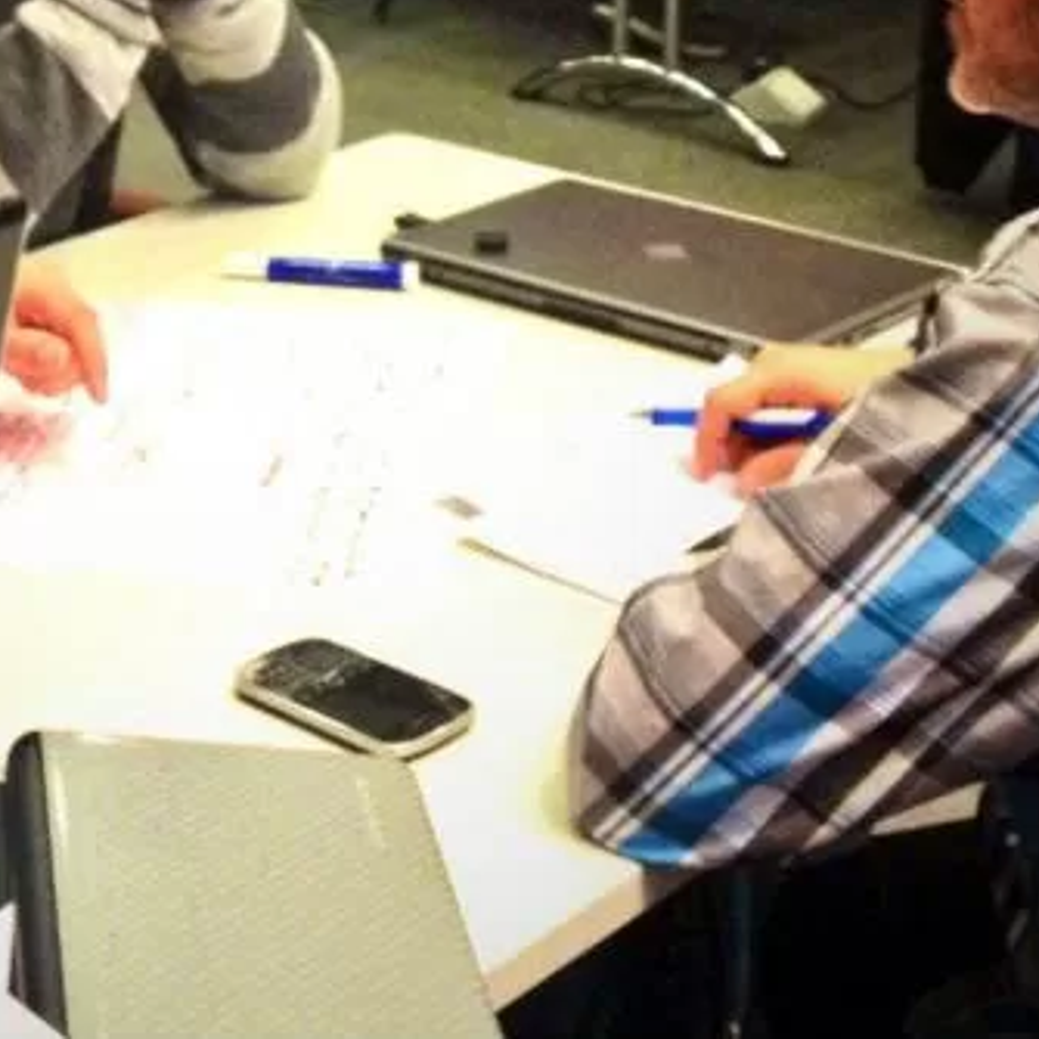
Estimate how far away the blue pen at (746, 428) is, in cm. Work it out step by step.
Edge pixels: (636, 416), (833, 420)
Actual span across the view: about 12.5 cm
Apparent span = sqrt((833 - 636)^2 + (420 - 416)^2) = 197 px
Focal length: about 2740 px
Depth = focal length * actual span / apparent span = 2740 * 12.5 / 197 = 173.9 cm
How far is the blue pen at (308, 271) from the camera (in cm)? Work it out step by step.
Edge pixels: (223, 267), (417, 276)
Actual span across the view: about 14.8 cm
Apparent span = sqrt((417 - 223)^2 + (276 - 267)^2) = 194 px
Depth = focal length * actual span / apparent span = 2740 * 14.8 / 194 = 209.0 cm
